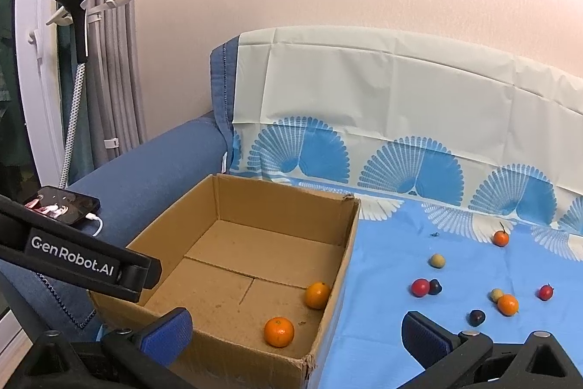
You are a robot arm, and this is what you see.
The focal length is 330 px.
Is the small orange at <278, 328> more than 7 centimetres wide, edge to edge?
nope
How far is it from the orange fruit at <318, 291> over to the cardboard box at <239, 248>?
18.7 centimetres
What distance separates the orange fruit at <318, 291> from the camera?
45.2 centimetres, roughly.
